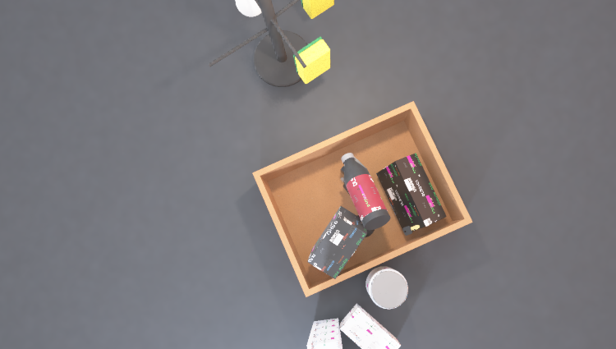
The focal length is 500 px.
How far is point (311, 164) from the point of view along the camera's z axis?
1238mm

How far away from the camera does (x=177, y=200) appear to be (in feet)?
4.099

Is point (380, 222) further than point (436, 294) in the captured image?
No

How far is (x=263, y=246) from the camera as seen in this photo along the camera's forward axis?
4.008ft

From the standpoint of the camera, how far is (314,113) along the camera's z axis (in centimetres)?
125.8

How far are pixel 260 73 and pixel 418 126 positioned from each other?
42.3 cm

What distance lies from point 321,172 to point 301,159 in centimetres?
9.8

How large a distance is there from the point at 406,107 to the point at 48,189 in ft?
2.999

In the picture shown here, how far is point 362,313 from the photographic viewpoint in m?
1.110

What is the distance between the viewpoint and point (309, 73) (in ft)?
3.508

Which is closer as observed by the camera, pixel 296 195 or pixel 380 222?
pixel 380 222

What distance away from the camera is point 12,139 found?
1296 millimetres

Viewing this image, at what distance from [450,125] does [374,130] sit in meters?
0.200

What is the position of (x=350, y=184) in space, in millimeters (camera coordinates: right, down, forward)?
(93, 22, 1091)

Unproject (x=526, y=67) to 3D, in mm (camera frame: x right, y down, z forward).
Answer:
(548, -268, 1241)

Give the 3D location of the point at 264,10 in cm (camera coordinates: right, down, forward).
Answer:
(-8.6, -32.2, 97.9)

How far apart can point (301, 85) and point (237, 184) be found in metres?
0.297

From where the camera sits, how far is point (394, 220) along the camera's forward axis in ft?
3.964

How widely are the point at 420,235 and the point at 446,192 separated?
0.130 m

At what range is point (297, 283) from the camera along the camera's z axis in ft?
3.954
